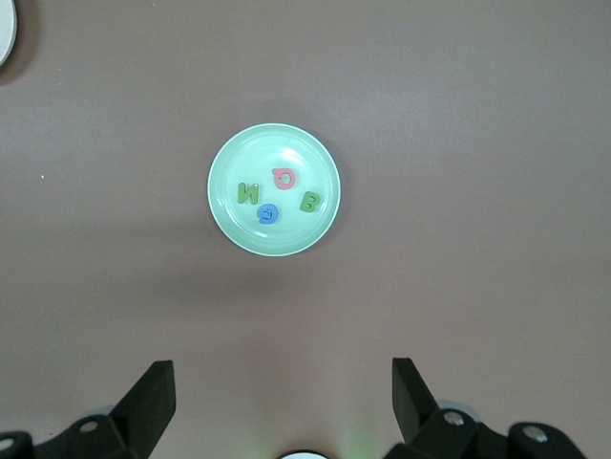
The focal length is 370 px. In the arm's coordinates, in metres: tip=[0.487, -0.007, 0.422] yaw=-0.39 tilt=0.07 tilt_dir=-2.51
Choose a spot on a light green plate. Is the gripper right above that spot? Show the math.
Light green plate: at (274, 191)
Going straight down, the gripper lands at: (307, 222)
Error right in the picture ≈ -0.051 m
Error up in the picture ≈ 0.048 m
Picture right, in the arm's axes = (cos(yaw), sin(yaw)) = (cos(-0.39), sin(-0.39)) = (0.925, -0.380)
Picture up, in the arm's axes = (-sin(yaw), cos(yaw)) = (0.380, 0.925)
Move = error right × picture right + error up × picture up = -0.051 × (0.925, -0.380) + 0.048 × (0.380, 0.925) = (-0.029, 0.064) m
New position = tip + move = (0.487, -0.007) + (-0.029, 0.064) = (0.458, 0.057) m
Length of the move = √((-0.029)² + 0.064²) = 0.070 m
Lined up (within 0.02 m)? 0.070 ≥ 0.02, so no
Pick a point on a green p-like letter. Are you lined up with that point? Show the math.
Green p-like letter: at (244, 193)
Going straight down, the gripper lands at: (307, 222)
Error right in the picture ≈ -0.097 m
Error up in the picture ≈ 0.046 m
Picture right, in the arm's axes = (cos(yaw), sin(yaw)) = (cos(-0.39), sin(-0.39)) = (0.925, -0.380)
Picture up, in the arm's axes = (-sin(yaw), cos(yaw)) = (0.380, 0.925)
Move = error right × picture right + error up × picture up = -0.097 × (0.925, -0.380) + 0.046 × (0.380, 0.925) = (-0.072, 0.079) m
New position = tip + move = (0.487, -0.007) + (-0.072, 0.079) = (0.415, 0.072) m
Length of the move = √((-0.072)² + 0.079²) = 0.107 m
Lined up (within 0.02 m)? 0.107 ≥ 0.02, so no
